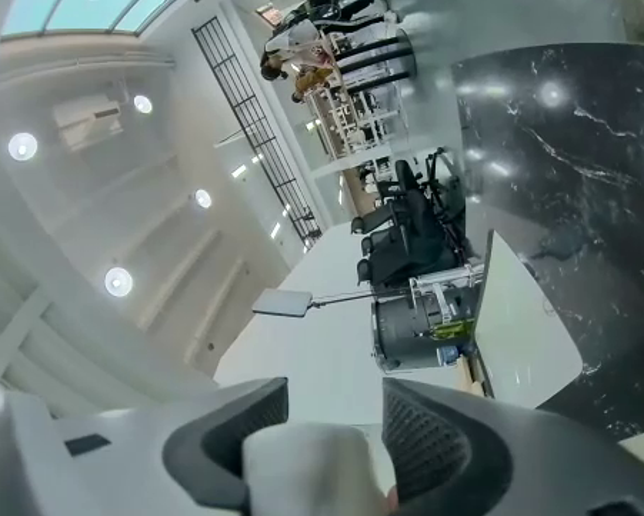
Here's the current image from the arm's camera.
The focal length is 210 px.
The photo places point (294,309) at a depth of 1.52 meters.
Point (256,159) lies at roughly 5.60 meters from the camera.
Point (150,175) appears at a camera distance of 4.60 meters.
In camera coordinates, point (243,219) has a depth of 6.36 meters.
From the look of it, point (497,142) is 0.25 meters from the camera.
